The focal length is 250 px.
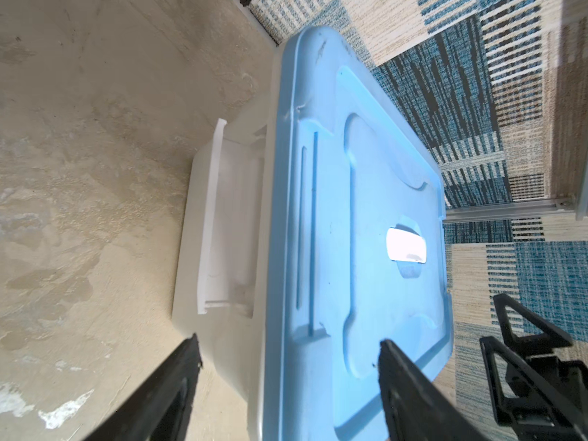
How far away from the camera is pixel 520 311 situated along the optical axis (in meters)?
0.32

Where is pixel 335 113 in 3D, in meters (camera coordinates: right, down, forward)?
(0.025, -0.062, 0.150)

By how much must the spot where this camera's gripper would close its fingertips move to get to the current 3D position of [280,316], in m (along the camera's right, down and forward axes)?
(-0.003, -0.007, 0.019)

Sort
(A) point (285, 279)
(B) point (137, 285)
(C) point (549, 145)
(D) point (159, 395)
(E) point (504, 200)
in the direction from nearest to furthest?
(D) point (159, 395) → (A) point (285, 279) → (B) point (137, 285) → (C) point (549, 145) → (E) point (504, 200)

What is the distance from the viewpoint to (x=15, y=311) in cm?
16.8

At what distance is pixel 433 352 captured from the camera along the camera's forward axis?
0.26m

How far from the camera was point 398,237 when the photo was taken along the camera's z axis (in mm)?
214

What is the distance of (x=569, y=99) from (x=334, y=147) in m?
0.54

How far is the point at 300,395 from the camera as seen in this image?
110 millimetres

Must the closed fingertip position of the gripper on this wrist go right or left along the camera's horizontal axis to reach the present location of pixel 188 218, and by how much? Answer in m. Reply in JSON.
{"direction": "left", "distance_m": 0.106}

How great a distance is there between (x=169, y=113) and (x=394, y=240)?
25.5cm

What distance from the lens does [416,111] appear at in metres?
0.50

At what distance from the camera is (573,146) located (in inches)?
19.77

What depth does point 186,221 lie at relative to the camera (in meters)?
0.26

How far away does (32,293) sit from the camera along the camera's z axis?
0.574 ft

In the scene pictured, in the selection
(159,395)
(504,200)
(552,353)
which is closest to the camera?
(159,395)

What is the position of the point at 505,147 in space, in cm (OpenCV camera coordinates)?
(45.7, -14.9, 54.1)

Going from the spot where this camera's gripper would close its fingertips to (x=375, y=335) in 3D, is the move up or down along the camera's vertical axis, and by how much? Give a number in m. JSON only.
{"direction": "down", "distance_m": 0.024}

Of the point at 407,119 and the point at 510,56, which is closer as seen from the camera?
the point at 510,56

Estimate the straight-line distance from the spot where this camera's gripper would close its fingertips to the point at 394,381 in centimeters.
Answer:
3.9

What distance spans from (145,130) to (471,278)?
851 mm

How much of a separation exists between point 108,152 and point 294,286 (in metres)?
0.21

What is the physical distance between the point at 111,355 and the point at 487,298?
83.4 cm

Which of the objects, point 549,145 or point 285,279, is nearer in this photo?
point 285,279

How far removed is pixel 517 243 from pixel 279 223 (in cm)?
83.5

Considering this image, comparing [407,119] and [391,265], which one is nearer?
[391,265]

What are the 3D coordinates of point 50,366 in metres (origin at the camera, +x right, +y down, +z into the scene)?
(-0.183, 0.103, 0.183)
